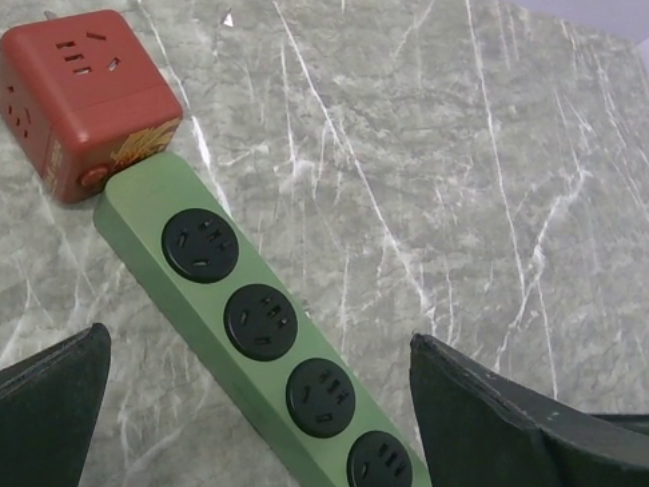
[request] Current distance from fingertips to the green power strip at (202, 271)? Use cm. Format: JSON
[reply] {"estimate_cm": 9.1}
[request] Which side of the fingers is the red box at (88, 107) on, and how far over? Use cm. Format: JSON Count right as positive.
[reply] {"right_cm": -7.0}
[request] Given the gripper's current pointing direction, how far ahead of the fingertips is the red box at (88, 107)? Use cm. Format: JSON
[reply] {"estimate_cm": 10.1}
